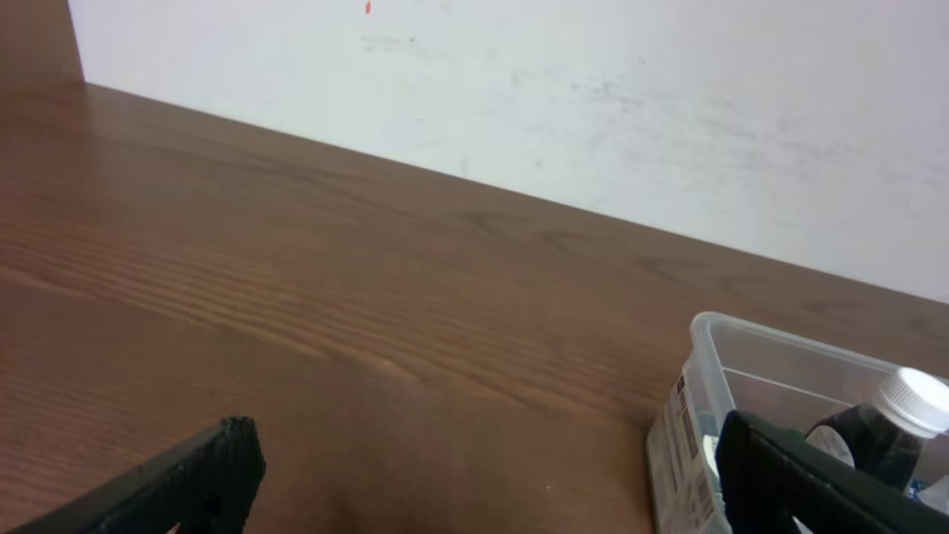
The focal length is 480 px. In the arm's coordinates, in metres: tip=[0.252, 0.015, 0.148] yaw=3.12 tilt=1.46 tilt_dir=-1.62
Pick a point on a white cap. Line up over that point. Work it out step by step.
White cap: pixel (911, 399)
Going straight down, the gripper lands: below the picture
Gap right in the picture ≈ 0.233 m
Gap up in the picture ≈ 0.101 m
Picture right, in the arm's axes = (cos(yaw), sin(yaw)) = (cos(3.12), sin(3.12)) = (-1.000, 0.022)
Picture up, in the arm's axes = (-sin(yaw), cos(yaw)) = (-0.022, -1.000)
Move = gap right · picture right + gap up · picture up = 0.233 · (-1.000, 0.022) + 0.101 · (-0.022, -1.000) = (-0.235, -0.096) m
Goal = tip + move = (0.252, 0.015) + (-0.235, -0.096) = (0.017, -0.081) m
Length of the move = √((-0.235)² + (-0.096)²) = 0.254 m
Lined up before the move (within 0.02 m)? 0.254 ≥ 0.02, so no
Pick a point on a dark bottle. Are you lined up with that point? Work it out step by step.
Dark bottle: pixel (875, 436)
Going straight down, the gripper lands: below the picture
Gap right in the picture ≈ 0.231 m
Gap up in the picture ≈ 0.099 m
Picture right, in the arm's axes = (cos(yaw), sin(yaw)) = (cos(3.12), sin(3.12)) = (-1.000, 0.022)
Picture up, in the arm's axes = (-sin(yaw), cos(yaw)) = (-0.022, -1.000)
Move = gap right · picture right + gap up · picture up = 0.231 · (-1.000, 0.022) + 0.099 · (-0.022, -1.000) = (-0.233, -0.094) m
Goal = tip + move = (0.252, 0.015) + (-0.233, -0.094) = (0.019, -0.079) m
Length of the move = √((-0.233)² + (-0.094)²) = 0.251 m
Lined up (within 0.02 m)? 0.251 ≥ 0.02, so no
